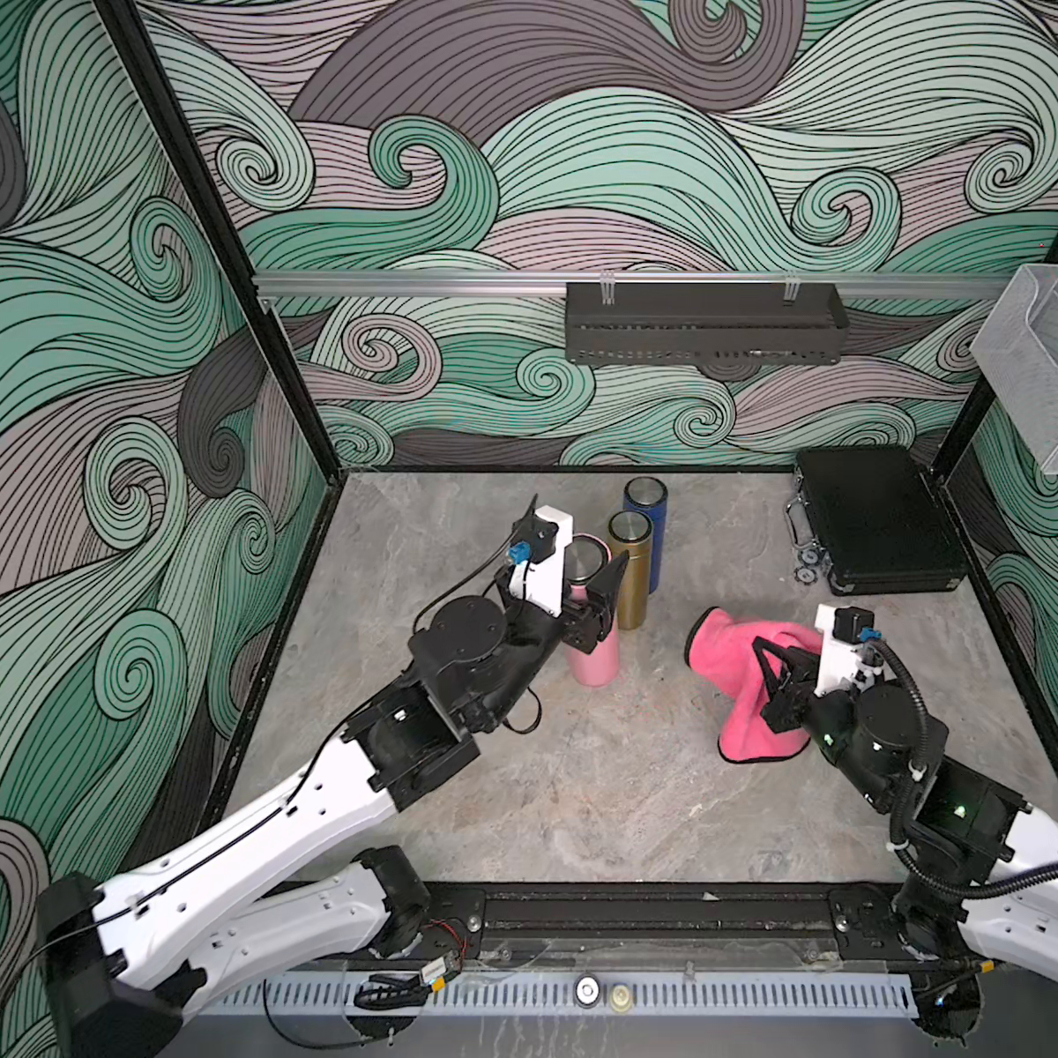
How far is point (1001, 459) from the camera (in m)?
1.105
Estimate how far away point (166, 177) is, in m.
0.820
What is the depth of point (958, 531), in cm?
120.9
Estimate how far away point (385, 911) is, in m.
0.622
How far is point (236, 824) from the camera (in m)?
0.445
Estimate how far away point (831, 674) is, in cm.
63.6
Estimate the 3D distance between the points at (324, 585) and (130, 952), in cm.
72.6
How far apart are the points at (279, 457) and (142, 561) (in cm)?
35.4
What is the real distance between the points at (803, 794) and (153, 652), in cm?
85.3
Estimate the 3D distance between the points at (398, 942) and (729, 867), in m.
0.390
